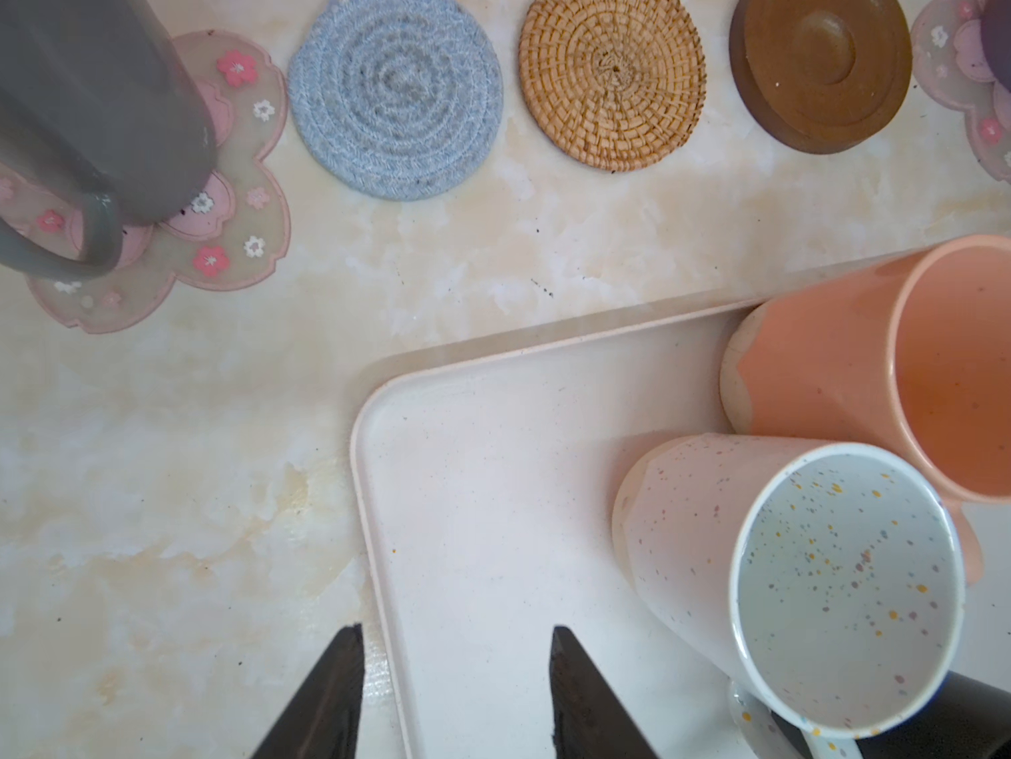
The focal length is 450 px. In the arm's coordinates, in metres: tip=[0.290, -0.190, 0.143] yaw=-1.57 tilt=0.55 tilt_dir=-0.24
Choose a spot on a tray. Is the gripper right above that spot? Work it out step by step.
Tray: at (493, 448)
Where the gripper would land: (421, 519)
Gap right in the image ≈ 0.037 m
Gap up in the image ≈ 0.032 m
Image right, in the arm's axes = (cos(yaw), sin(yaw)) = (cos(-1.57), sin(-1.57)) = (0.001, -1.000)
Image up, in the arm's axes = (-sin(yaw), cos(yaw)) = (1.000, 0.001)
Move = gap right × image right + gap up × image up = 0.037 × (0.001, -1.000) + 0.032 × (1.000, 0.001) = (0.032, -0.037) m
New position = tip + move = (0.290, -0.190) + (0.032, -0.037) = (0.322, -0.227) m
Distance to move = √(0.032² + (-0.037)²) = 0.049 m
Lined up (within 0.02 m)? 0.049 ≥ 0.02, so no
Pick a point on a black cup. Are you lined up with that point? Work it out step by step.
Black cup: at (986, 745)
Where the gripper would land: (421, 519)
Gap right in the image ≈ 0.180 m
Gap up in the image ≈ -0.056 m
Image right, in the arm's axes = (cos(yaw), sin(yaw)) = (cos(-1.57), sin(-1.57)) = (0.001, -1.000)
Image up, in the arm's axes = (-sin(yaw), cos(yaw)) = (1.000, 0.001)
Move = gap right × image right + gap up × image up = 0.180 × (0.001, -1.000) + (-0.056) × (1.000, 0.001) = (-0.056, -0.180) m
New position = tip + move = (0.290, -0.190) + (-0.056, -0.180) = (0.234, -0.370) m
Distance to move = √((-0.056)² + (-0.180)²) = 0.189 m
Lined up (within 0.02 m)? 0.189 ≥ 0.02, so no
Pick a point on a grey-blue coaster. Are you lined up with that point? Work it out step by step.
Grey-blue coaster: at (395, 68)
Where the gripper would land: (421, 519)
Gap right in the image ≈ -0.013 m
Gap up in the image ≈ 0.213 m
Image right, in the arm's axes = (cos(yaw), sin(yaw)) = (cos(-1.57), sin(-1.57)) = (0.001, -1.000)
Image up, in the arm's axes = (-sin(yaw), cos(yaw)) = (1.000, 0.001)
Move = gap right × image right + gap up × image up = -0.013 × (0.001, -1.000) + 0.213 × (1.000, 0.001) = (0.213, 0.013) m
New position = tip + move = (0.290, -0.190) + (0.213, 0.013) = (0.503, -0.177) m
Distance to move = √(0.213² + 0.013²) = 0.213 m
Lined up (within 0.02 m)? 0.213 ≥ 0.02, so no
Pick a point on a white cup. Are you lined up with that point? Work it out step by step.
White cup: at (791, 554)
Where the gripper would land: (421, 519)
Gap right in the image ≈ 0.172 m
Gap up in the image ≈ -0.014 m
Image right, in the arm's axes = (cos(yaw), sin(yaw)) = (cos(-1.57), sin(-1.57)) = (0.001, -1.000)
Image up, in the arm's axes = (-sin(yaw), cos(yaw)) = (1.000, 0.001)
Move = gap right × image right + gap up × image up = 0.172 × (0.001, -1.000) + (-0.014) × (1.000, 0.001) = (-0.014, -0.172) m
New position = tip + move = (0.290, -0.190) + (-0.014, -0.172) = (0.276, -0.362) m
Distance to move = √((-0.014)² + (-0.172)²) = 0.173 m
Lined up (within 0.02 m)? 0.173 ≥ 0.02, so no
